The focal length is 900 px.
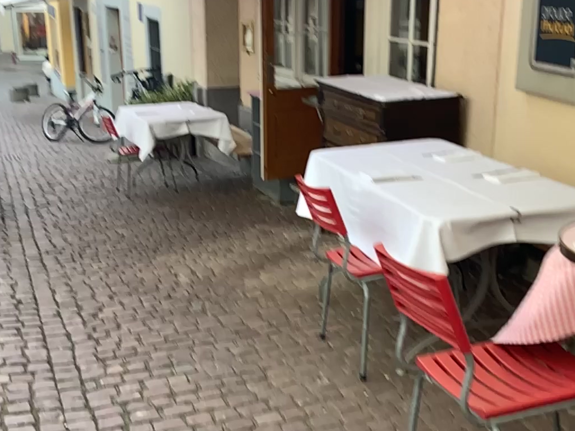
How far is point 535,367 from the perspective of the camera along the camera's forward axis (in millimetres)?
2424

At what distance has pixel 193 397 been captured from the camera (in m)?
3.42

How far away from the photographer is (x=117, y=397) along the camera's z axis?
11.3 ft

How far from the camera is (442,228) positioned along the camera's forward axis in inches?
130

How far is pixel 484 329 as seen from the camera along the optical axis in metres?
4.00

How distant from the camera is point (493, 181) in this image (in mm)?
3863

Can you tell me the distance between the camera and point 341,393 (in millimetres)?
3404

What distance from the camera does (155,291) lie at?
193 inches

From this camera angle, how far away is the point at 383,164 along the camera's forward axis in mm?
4187

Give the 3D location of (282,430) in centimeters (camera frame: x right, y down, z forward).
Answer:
(-2, 74, 308)
